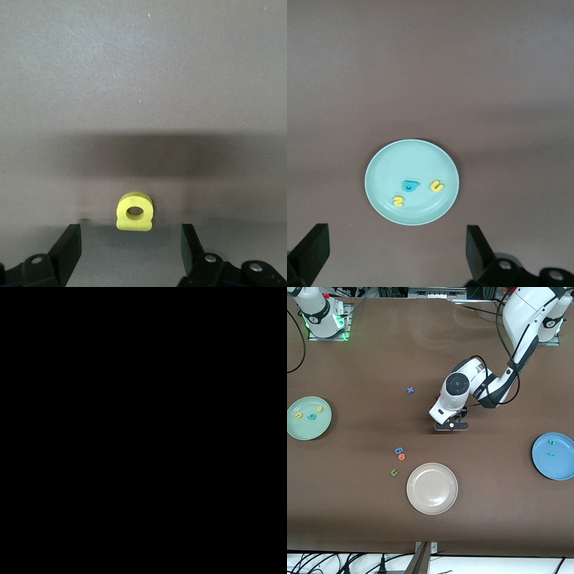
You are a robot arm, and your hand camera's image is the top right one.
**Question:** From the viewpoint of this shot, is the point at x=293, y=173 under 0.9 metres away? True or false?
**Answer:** true

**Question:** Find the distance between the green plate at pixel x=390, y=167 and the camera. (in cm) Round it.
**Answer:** 51 centimetres

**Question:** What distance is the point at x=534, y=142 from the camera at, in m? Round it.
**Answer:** 0.51 metres

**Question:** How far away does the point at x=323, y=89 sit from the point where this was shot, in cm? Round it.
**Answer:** 46 centimetres

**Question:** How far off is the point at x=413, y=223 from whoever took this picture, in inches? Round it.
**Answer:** 21 inches

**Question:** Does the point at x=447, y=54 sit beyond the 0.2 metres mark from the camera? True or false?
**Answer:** true

